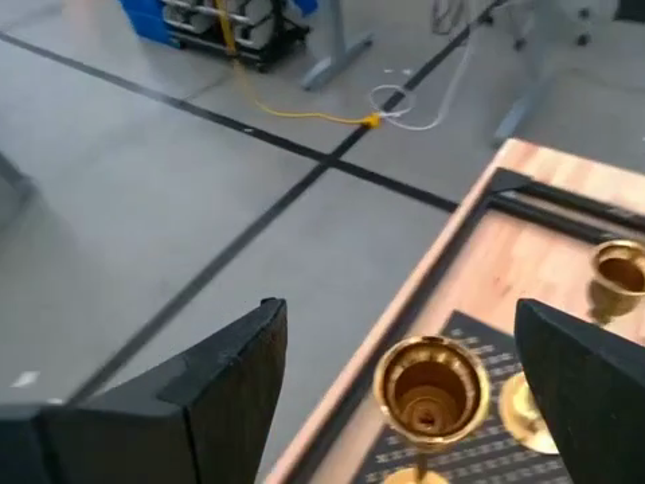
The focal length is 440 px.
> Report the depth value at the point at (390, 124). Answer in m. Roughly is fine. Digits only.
2.30
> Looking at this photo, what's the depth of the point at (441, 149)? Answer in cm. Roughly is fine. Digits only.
210
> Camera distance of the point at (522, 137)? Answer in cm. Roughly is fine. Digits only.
209
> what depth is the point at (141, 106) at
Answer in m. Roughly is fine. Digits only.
2.75
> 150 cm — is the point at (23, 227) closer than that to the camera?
no
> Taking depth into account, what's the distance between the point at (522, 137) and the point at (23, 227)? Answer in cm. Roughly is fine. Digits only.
243
